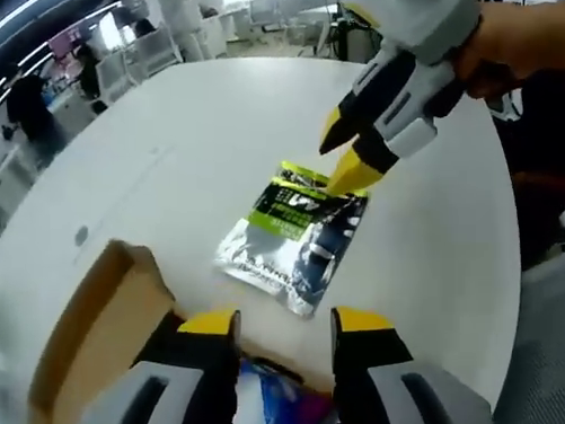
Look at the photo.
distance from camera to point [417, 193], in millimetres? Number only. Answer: 260
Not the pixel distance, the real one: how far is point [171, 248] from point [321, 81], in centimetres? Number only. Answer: 45.2
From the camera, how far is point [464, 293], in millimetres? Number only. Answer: 179
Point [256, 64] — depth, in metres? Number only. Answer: 0.603
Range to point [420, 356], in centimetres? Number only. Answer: 15.6
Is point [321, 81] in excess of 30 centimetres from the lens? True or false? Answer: True
